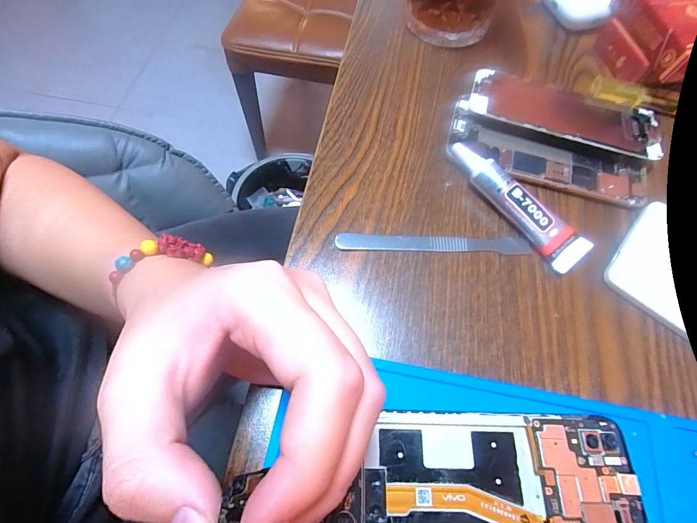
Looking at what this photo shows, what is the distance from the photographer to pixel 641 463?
0.183m

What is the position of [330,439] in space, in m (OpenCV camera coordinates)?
(-0.005, 0.046, 0.095)

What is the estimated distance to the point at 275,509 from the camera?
0.293 ft

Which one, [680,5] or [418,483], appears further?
[680,5]

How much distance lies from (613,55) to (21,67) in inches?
73.94

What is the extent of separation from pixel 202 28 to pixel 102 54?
1.327ft

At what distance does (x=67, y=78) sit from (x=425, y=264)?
177.6 centimetres

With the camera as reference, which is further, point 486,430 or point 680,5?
point 680,5

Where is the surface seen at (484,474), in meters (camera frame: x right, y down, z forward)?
(0.064, 0.101, 0.174)

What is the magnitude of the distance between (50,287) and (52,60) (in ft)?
5.589

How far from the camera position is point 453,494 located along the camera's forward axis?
17.0 cm

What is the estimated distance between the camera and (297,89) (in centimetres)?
130.5

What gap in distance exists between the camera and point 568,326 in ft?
0.694

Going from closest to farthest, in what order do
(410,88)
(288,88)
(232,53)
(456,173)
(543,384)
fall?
(543,384) → (456,173) → (410,88) → (232,53) → (288,88)

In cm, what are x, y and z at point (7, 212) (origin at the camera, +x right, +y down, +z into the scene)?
(-24.1, -3.4, 25.9)

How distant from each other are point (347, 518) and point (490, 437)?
0.255ft

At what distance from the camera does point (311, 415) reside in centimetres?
9.5

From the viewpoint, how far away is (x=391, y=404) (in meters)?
0.185

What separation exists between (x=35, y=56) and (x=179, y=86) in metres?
0.563

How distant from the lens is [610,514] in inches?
6.58

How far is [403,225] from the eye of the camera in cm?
23.6

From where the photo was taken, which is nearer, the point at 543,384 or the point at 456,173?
the point at 543,384

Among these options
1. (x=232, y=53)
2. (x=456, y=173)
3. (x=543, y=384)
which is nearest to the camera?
(x=543, y=384)
